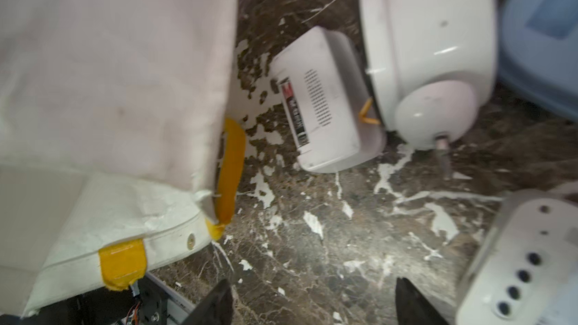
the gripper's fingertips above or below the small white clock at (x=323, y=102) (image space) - Below
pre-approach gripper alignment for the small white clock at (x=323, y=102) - Right: 0.3 inches, up: 1.9 inches
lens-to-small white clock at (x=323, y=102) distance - 6.6 inches
